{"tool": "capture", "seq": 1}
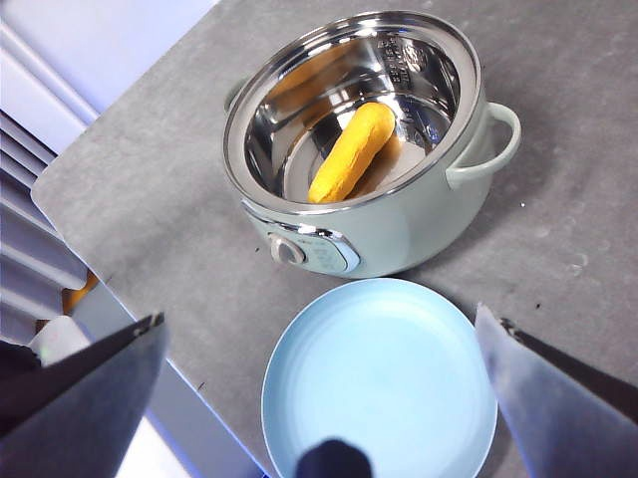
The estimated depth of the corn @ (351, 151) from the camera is 43 cm.
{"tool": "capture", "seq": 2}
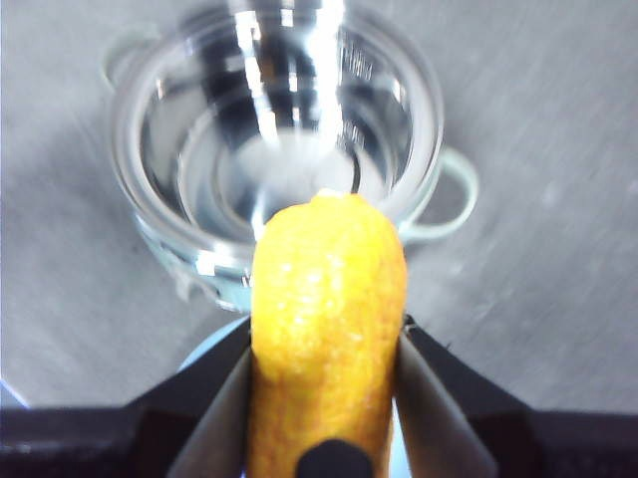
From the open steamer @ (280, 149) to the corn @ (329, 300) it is 36 cm.
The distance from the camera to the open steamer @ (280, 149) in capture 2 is 43 cm.
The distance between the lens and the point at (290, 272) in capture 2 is 10 cm.
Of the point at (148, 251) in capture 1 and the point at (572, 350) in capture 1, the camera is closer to the point at (572, 350) in capture 1.
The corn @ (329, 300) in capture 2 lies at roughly 9 cm from the camera.
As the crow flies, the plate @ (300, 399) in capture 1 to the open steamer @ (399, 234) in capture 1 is 18 cm.
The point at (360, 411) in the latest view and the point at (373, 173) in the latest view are 34 cm apart.
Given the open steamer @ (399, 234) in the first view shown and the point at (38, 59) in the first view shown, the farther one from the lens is the point at (38, 59) in the first view shown.
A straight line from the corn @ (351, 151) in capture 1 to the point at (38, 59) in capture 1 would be 124 cm long.
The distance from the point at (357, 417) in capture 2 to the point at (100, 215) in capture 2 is 42 cm.
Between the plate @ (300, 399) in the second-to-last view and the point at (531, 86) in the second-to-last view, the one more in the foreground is the plate @ (300, 399) in the second-to-last view.
